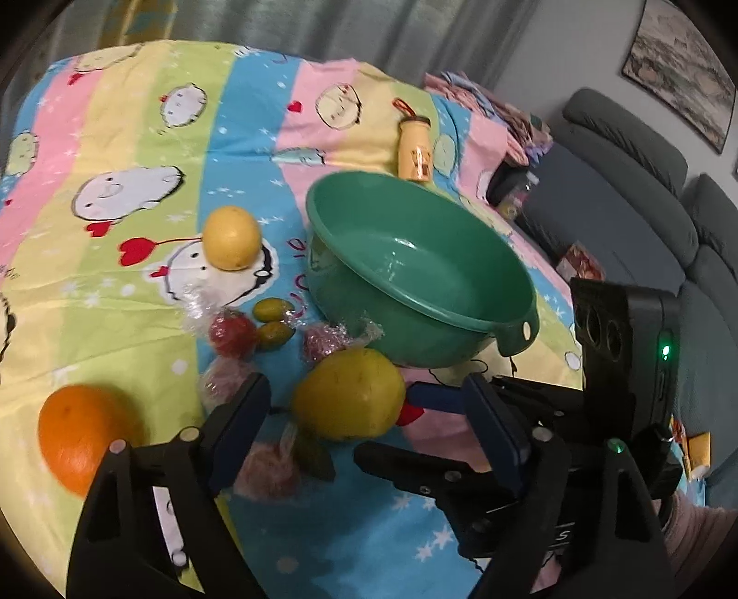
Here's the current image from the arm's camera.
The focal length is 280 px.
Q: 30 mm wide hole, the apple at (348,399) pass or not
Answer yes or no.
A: no
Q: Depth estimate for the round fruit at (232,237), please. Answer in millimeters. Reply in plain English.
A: The range from the camera to the round fruit at (232,237) is 201 mm.
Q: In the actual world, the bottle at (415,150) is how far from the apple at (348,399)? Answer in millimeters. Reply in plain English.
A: The vector from the bottle at (415,150) to the apple at (348,399) has a length of 495 mm.
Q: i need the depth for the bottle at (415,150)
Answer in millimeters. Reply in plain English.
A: From where the picture was taken, the bottle at (415,150) is about 483 mm away.
